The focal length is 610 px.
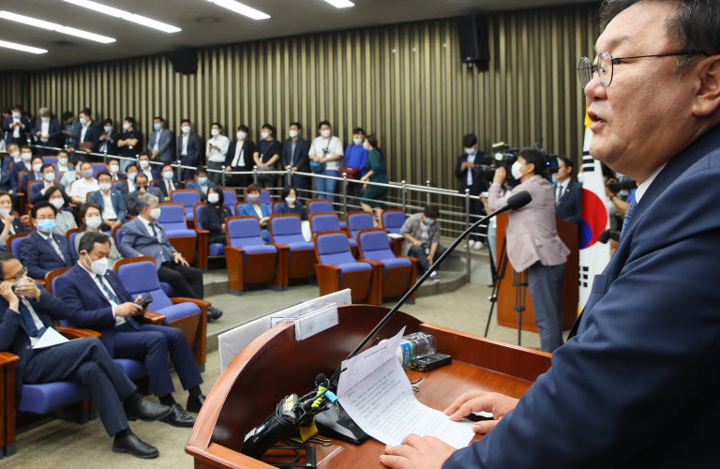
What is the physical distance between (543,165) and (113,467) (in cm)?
291

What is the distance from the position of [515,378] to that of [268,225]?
5221 millimetres

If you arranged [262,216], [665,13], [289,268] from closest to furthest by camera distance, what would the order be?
[665,13]
[289,268]
[262,216]

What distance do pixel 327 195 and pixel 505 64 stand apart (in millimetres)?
3361

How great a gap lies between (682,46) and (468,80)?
8950mm

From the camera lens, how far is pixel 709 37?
0.76 m

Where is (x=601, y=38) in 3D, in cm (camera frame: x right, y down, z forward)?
(33, -27, 83)

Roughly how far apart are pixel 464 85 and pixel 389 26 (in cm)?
163

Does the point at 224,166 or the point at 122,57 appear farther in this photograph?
the point at 122,57

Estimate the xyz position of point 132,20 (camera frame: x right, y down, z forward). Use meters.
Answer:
(-3.58, -3.37, 9.30)

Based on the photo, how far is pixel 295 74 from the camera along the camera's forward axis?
10707 mm

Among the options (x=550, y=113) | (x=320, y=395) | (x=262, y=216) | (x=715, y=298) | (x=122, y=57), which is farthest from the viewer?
(x=122, y=57)

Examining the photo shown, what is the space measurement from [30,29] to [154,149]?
287 cm

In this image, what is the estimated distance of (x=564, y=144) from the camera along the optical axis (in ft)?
28.9

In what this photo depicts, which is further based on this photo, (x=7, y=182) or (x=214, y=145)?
(x=214, y=145)

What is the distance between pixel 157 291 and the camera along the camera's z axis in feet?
13.8

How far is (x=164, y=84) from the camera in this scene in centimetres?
1203

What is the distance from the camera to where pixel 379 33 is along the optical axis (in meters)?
9.94

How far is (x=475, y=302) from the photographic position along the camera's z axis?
6439mm

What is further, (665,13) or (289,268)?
(289,268)

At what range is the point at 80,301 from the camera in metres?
3.49

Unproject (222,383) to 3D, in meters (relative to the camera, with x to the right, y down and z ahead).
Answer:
(-0.24, 0.26, 1.05)

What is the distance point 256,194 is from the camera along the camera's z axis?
7.35 metres
